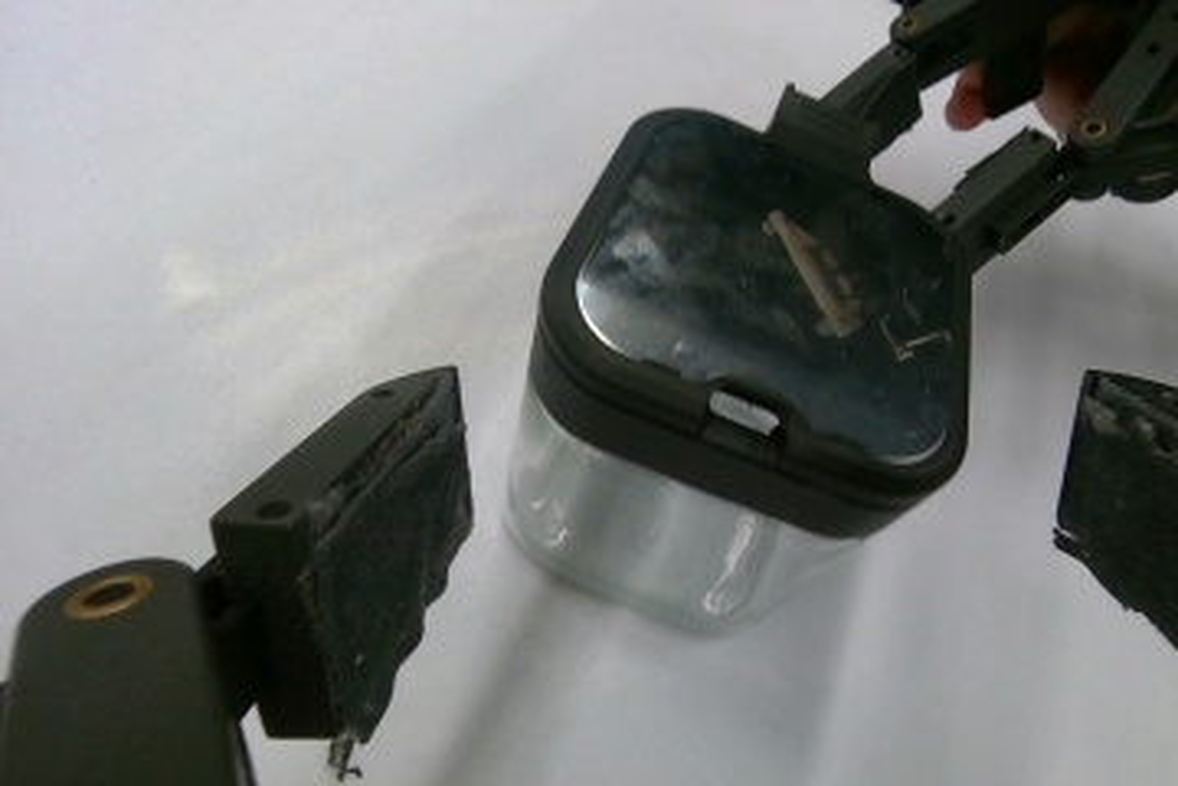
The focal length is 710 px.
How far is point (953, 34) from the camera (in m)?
0.197
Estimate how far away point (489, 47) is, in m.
0.282
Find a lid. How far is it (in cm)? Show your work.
Pixel: (754, 335)
Edges: (568, 242), (962, 411)
Span in pixels = √((962 - 568)² + (411 - 242)²) = 429 px
Real span ≈ 7.1 cm
Depth = focal length · real span / span in pixels = 710 · 7.1 / 429 = 11.8 cm
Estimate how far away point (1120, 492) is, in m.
0.087
